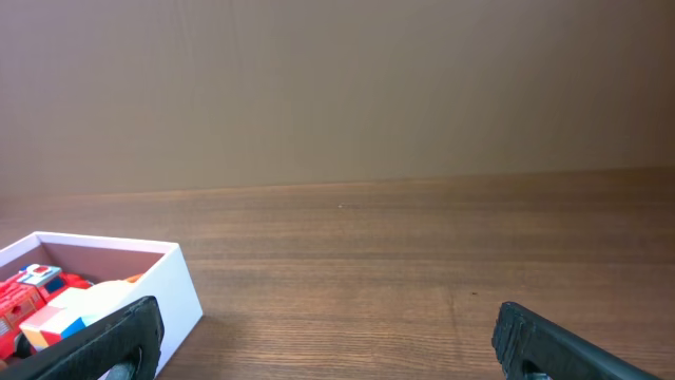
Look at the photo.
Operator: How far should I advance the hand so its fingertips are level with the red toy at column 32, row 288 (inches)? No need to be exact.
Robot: It's 7 in.
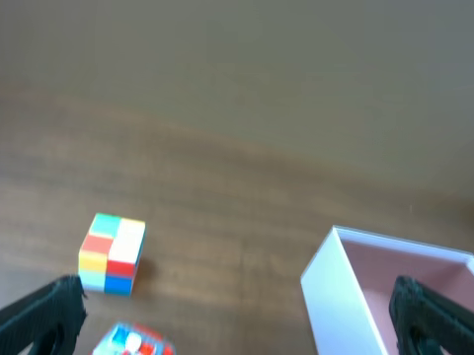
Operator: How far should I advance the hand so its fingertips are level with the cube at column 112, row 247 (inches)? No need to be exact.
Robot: It's 6 in.
